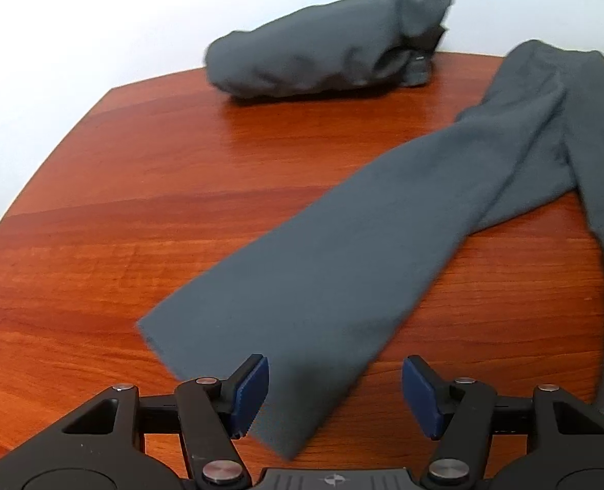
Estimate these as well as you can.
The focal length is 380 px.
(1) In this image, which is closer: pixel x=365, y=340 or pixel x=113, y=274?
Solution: Pixel x=365, y=340
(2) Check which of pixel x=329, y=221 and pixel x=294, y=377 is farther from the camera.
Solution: Pixel x=329, y=221
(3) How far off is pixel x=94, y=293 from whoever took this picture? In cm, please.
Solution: 29.4 cm
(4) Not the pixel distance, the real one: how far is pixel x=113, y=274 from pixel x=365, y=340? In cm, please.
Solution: 22.2 cm
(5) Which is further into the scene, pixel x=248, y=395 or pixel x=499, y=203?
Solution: Pixel x=499, y=203
